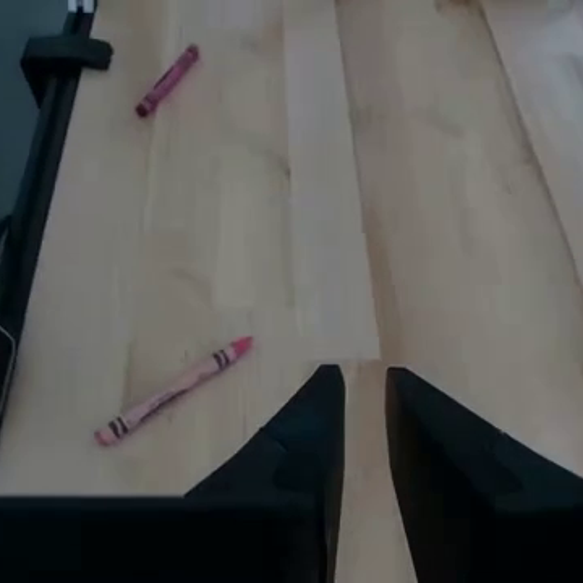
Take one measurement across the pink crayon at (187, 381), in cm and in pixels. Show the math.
Physical size ≈ 9.1 cm
Endpoints: (99, 441), (251, 339)
Apparent size = √((251 − 99)² + (441 − 339)²) = 183 px
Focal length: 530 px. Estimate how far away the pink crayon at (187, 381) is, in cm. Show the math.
Distance = focal length × physical size ÷ apparent size = 530 × 9.1 ÷ 183 = 26.4 cm
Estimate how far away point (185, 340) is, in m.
0.291
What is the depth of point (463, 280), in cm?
33.0
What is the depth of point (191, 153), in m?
0.358
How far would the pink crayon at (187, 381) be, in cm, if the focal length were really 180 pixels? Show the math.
Distance = focal length × physical size ÷ apparent size = 180 × 9.1 ÷ 183 = 9.0 cm
